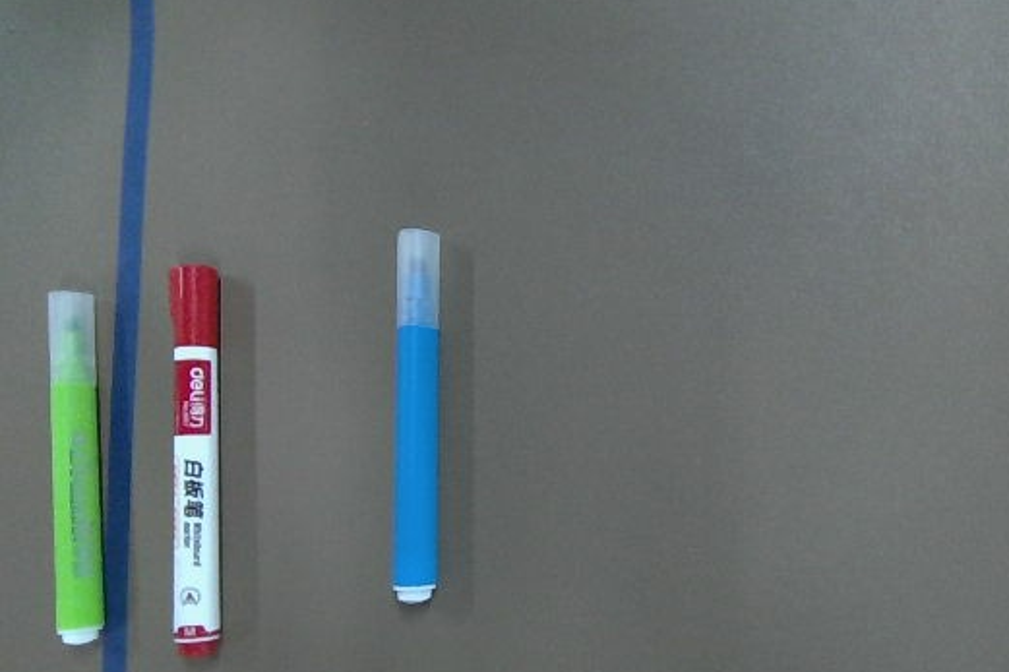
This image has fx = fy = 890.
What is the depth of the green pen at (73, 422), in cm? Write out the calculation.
Real size ~ 13.3 cm
Edges: (70, 290), (80, 643)
Size in pixels = sqrt((80 - 70)**2 + (643 - 290)**2) = 353 px
Distance from the camera = focal length * real size / size in pixels = 890 * 13.3 / 353 = 33.5 cm
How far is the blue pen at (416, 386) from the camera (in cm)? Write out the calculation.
Real size ~ 13.4 cm
Edges: (414, 603), (418, 229)
Size in pixels = sqrt((418 - 414)**2 + (603 - 229)**2) = 374 px
Distance from the camera = focal length * real size / size in pixels = 890 * 13.4 / 374 = 31.9 cm
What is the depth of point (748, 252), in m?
0.32
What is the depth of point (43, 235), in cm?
35.7
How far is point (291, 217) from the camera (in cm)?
34.2
